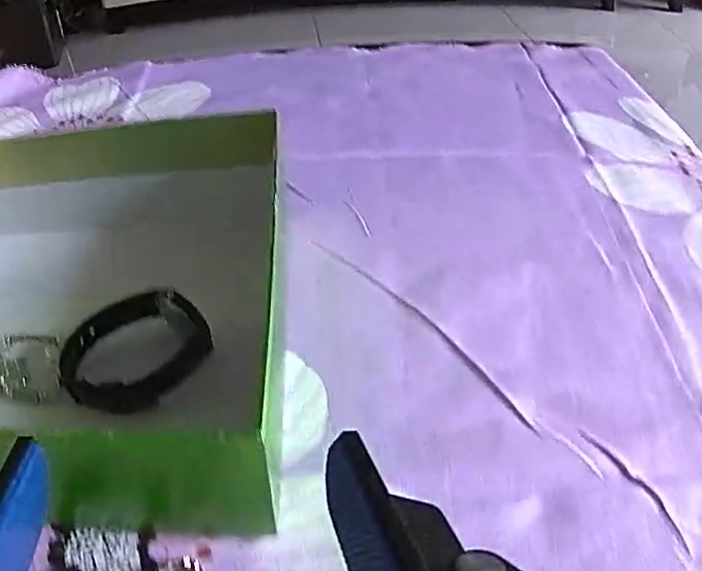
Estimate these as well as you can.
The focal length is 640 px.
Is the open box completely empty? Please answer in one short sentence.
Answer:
No, the box is not empty.
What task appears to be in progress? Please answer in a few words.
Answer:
Placing or picking items in a box.
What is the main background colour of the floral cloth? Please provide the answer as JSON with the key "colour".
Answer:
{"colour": "purple"}
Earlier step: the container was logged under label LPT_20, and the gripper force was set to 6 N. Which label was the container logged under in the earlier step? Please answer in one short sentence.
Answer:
The container was logged under label LPT_20.
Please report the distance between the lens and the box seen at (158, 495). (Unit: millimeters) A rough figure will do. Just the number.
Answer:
207
